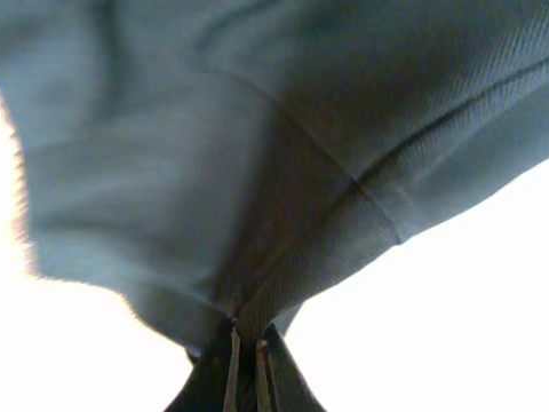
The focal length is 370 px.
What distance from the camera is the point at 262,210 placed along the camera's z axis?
18.0 cm

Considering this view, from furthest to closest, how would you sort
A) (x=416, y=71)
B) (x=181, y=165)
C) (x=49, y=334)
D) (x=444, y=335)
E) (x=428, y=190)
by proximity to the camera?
(x=49, y=334) → (x=444, y=335) → (x=181, y=165) → (x=428, y=190) → (x=416, y=71)

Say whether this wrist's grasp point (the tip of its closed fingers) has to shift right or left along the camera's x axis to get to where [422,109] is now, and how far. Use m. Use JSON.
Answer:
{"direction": "right", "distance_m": 0.063}

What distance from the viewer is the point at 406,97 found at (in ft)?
0.479

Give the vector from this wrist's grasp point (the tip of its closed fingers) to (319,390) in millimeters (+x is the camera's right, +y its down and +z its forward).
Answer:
(37, 89, 153)

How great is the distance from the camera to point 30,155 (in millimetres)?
199

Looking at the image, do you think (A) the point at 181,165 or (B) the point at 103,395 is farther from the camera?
(B) the point at 103,395

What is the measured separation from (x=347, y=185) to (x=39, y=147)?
16.5 centimetres

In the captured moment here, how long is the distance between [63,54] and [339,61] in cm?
12.7

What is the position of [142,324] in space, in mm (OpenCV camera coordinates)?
(-89, 79, 243)

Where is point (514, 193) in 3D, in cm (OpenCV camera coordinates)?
(10.2, -0.5, 16.5)

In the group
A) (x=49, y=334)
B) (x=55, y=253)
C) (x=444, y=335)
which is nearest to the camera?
(x=444, y=335)

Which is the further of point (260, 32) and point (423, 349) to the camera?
point (423, 349)

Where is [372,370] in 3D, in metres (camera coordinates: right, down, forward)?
(0.059, 0.100, 0.230)

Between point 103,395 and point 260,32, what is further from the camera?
point 103,395

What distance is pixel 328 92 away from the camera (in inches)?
6.17

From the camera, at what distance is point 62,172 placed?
199 mm

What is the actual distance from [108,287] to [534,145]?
23.8 cm

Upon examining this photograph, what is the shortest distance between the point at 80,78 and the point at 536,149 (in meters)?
0.200

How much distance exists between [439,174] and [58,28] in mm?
180

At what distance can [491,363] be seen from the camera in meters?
0.211

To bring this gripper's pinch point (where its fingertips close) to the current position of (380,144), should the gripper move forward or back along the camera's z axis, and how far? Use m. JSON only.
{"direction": "forward", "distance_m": 0.061}

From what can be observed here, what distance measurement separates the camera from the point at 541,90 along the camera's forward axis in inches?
5.44

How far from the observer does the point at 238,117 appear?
0.170 metres

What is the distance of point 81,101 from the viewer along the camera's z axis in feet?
0.582

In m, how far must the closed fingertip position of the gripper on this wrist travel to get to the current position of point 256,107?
0.106

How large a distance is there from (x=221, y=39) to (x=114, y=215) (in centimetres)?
11.5
